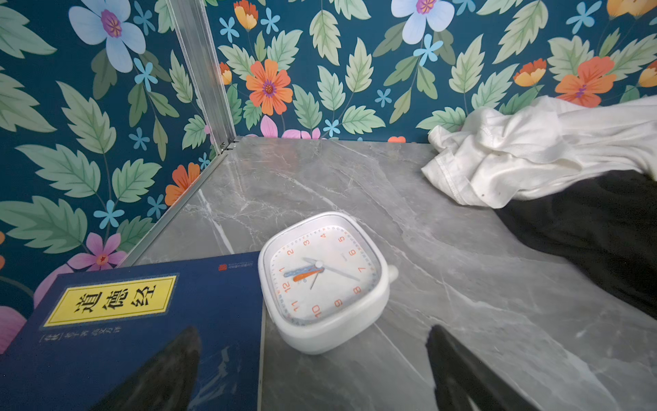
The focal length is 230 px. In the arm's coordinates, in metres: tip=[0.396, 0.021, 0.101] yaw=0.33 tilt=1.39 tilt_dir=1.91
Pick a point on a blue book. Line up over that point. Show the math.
Blue book: pixel (142, 337)
Spot straight below the gripper: (319, 407)
Error right in the picture ≈ -0.130 m
Error up in the picture ≈ 0.038 m
Picture right, in the arm's axes = (cos(yaw), sin(yaw)) = (cos(0.33), sin(0.33)) = (0.946, 0.324)
Picture up, in the arm's axes = (-sin(yaw), cos(yaw)) = (-0.324, 0.946)
Move = error right × picture right + error up × picture up = -0.130 × (0.946, 0.324) + 0.038 × (-0.324, 0.946) = (-0.135, -0.006) m
Goal = tip + move = (0.396, 0.021) + (-0.135, -0.006) = (0.261, 0.015) m
Length of the move = √((-0.135)² + (-0.006)²) = 0.135 m
Lined up before moving (within 0.02 m)? 0.135 ≥ 0.02, so no
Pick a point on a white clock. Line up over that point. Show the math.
White clock: pixel (327, 276)
Spot straight below the gripper: (319, 407)
Error right in the picture ≈ 0.008 m
Error up in the picture ≈ 0.066 m
Picture right, in the arm's axes = (cos(yaw), sin(yaw)) = (cos(0.33), sin(0.33)) = (0.946, 0.324)
Picture up, in the arm's axes = (-sin(yaw), cos(yaw)) = (-0.324, 0.946)
Move = error right × picture right + error up × picture up = 0.008 × (0.946, 0.324) + 0.066 × (-0.324, 0.946) = (-0.014, 0.065) m
Goal = tip + move = (0.396, 0.021) + (-0.014, 0.065) = (0.382, 0.086) m
Length of the move = √((-0.014)² + 0.065²) = 0.066 m
Lined up before moving (within 0.02 m)? 0.066 ≥ 0.02, so no
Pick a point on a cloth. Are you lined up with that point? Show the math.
Cloth: pixel (518, 156)
Spot straight below the gripper: (319, 407)
Error right in the picture ≈ 0.229 m
Error up in the picture ≈ 0.191 m
Picture right, in the arm's axes = (cos(yaw), sin(yaw)) = (cos(0.33), sin(0.33)) = (0.946, 0.324)
Picture up, in the arm's axes = (-sin(yaw), cos(yaw)) = (-0.324, 0.946)
Move = error right × picture right + error up × picture up = 0.229 × (0.946, 0.324) + 0.191 × (-0.324, 0.946) = (0.155, 0.255) m
Goal = tip + move = (0.396, 0.021) + (0.155, 0.255) = (0.551, 0.276) m
Length of the move = √(0.155² + 0.255²) = 0.298 m
Lined up (within 0.02 m)? 0.298 ≥ 0.02, so no
